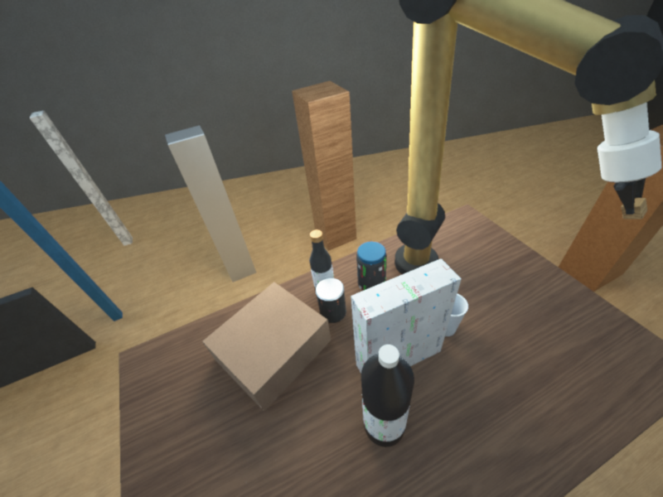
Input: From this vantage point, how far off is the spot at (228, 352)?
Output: 75.4cm
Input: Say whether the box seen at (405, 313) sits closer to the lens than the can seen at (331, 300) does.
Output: yes
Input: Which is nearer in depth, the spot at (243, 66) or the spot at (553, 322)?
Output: the spot at (553, 322)
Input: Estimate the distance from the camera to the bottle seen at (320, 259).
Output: 85.3cm
